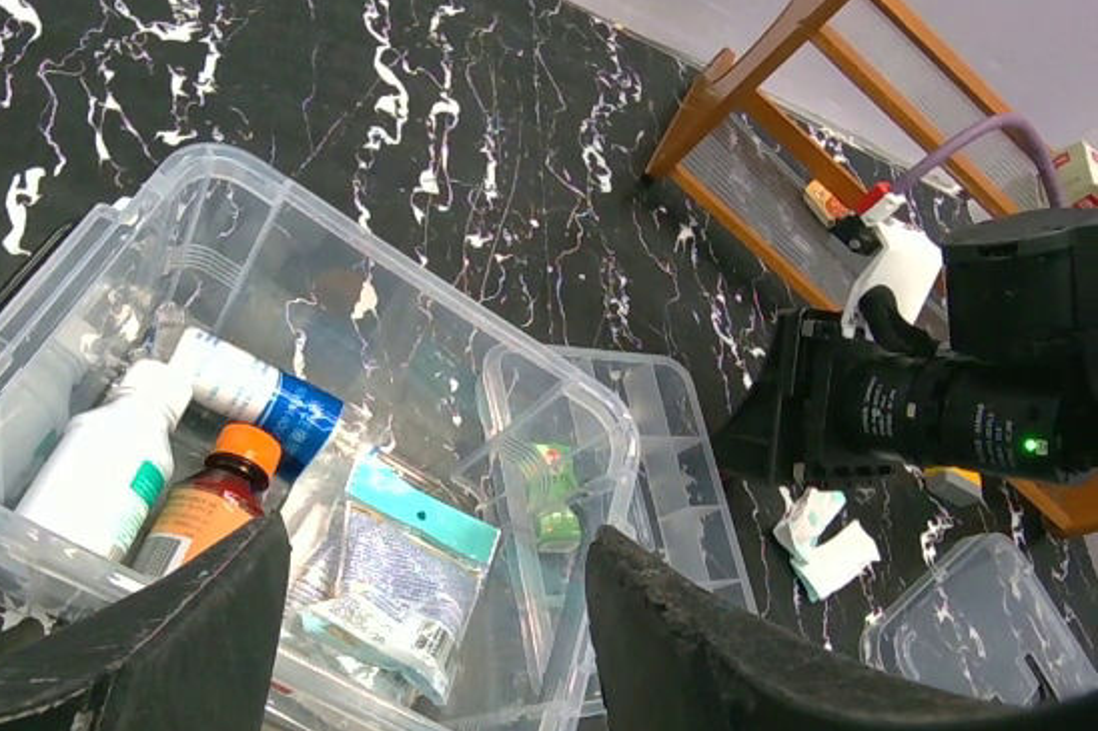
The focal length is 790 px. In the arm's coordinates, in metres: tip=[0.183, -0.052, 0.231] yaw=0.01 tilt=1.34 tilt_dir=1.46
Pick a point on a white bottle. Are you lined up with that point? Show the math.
White bottle: at (93, 493)
Spot straight below the gripper: (191, 681)
Error right in the picture ≈ -0.053 m
Error up in the picture ≈ 0.060 m
Picture right, in the arm's axes = (cos(yaw), sin(yaw)) = (cos(0.01), sin(0.01)) = (1.000, 0.010)
Picture up, in the arm's axes = (-sin(yaw), cos(yaw)) = (-0.010, 1.000)
Move = error right * picture right + error up * picture up = -0.053 * (1.000, 0.010) + 0.060 * (-0.010, 1.000) = (-0.054, 0.059) m
Target = tip + move = (0.183, -0.052) + (-0.054, 0.059) = (0.129, 0.007) m
Length of the move = sqrt((-0.054)^2 + 0.059^2) = 0.080 m
Lined up (within 0.02 m)? 0.080 >= 0.02, so no
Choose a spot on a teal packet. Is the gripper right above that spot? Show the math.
Teal packet: at (413, 553)
Spot straight below the gripper: (191, 681)
Error right in the picture ≈ 0.081 m
Error up in the picture ≈ 0.056 m
Picture right, in the arm's axes = (cos(yaw), sin(yaw)) = (cos(0.01), sin(0.01)) = (1.000, 0.010)
Picture up, in the arm's axes = (-sin(yaw), cos(yaw)) = (-0.010, 1.000)
Move = error right * picture right + error up * picture up = 0.081 * (1.000, 0.010) + 0.056 * (-0.010, 1.000) = (0.080, 0.057) m
Target = tip + move = (0.183, -0.052) + (0.080, 0.057) = (0.263, 0.005) m
Length of the move = sqrt(0.080^2 + 0.057^2) = 0.098 m
Lined up (within 0.02 m)? 0.098 >= 0.02, so no
